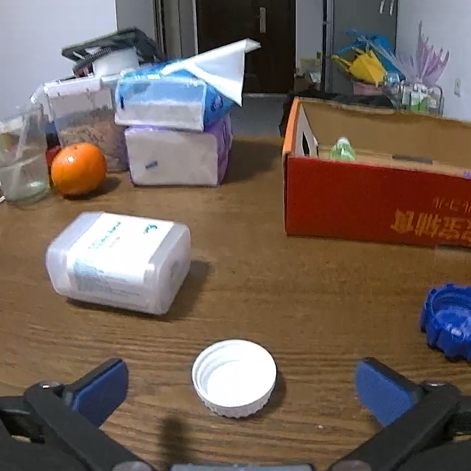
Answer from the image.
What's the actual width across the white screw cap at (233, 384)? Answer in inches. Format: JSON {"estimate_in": 1.6}
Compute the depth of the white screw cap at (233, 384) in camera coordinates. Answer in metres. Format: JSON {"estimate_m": 0.177}
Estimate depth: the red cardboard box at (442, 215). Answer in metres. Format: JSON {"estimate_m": 0.270}
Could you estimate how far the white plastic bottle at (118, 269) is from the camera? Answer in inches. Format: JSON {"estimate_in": 8.5}
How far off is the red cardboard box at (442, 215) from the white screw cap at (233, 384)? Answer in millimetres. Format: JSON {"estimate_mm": 212}
